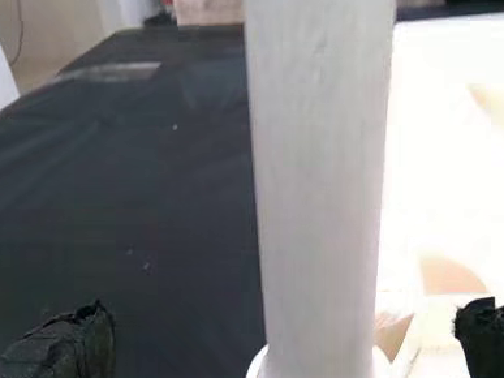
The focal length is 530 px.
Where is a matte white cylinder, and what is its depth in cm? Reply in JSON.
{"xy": [321, 13], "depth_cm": 11.7}
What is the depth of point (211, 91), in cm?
57.9
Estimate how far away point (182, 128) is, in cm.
51.0
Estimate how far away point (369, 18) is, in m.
0.121
